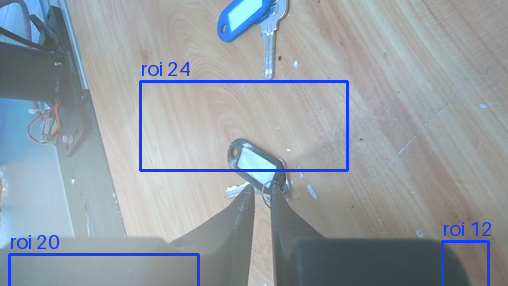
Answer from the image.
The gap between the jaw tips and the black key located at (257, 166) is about 23 millimetres.
